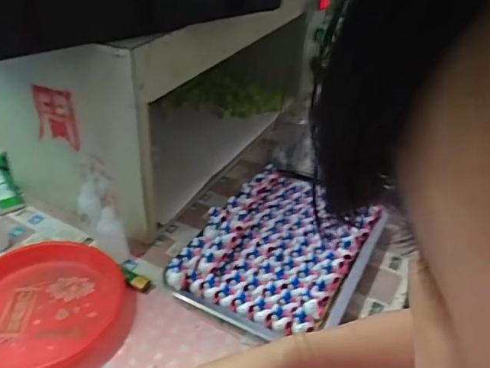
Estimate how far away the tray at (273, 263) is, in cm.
58.6
